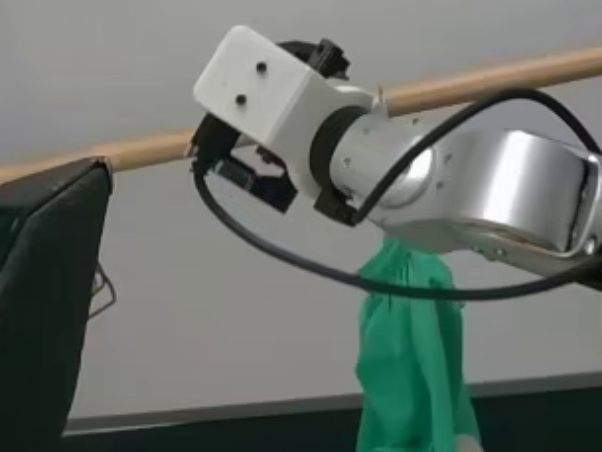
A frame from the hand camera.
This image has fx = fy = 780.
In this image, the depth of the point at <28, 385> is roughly 7.6cm.
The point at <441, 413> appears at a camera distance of 58.9cm.
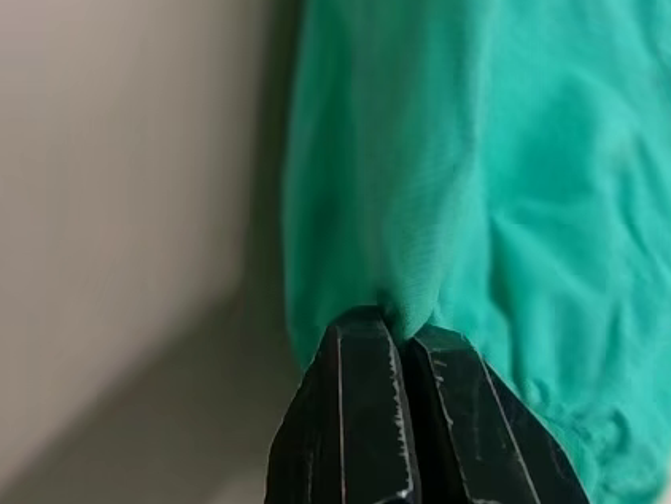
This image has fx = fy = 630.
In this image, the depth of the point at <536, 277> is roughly 13.2cm.
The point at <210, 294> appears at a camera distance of 10.2cm.
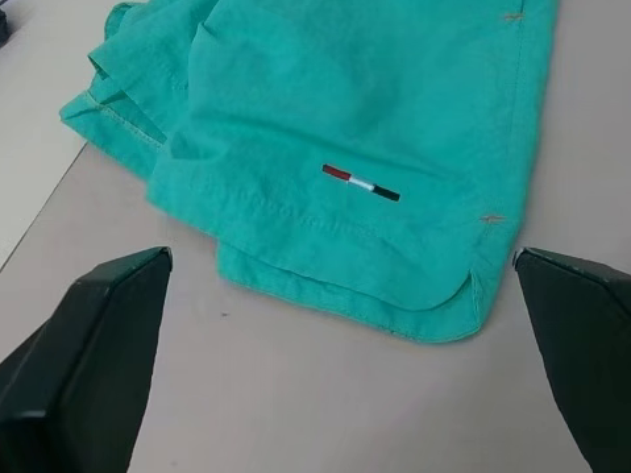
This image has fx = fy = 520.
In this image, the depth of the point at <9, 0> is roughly 47.3cm.
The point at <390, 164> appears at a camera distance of 21.9cm.
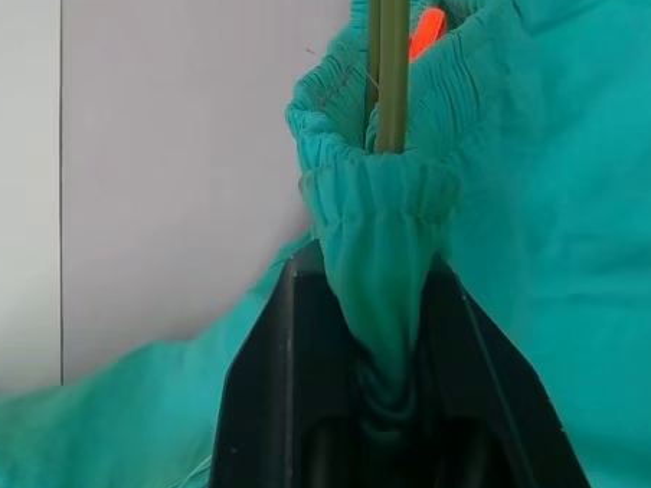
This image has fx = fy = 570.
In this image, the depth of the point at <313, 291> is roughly 6.8cm.
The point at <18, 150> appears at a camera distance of 27.1cm.
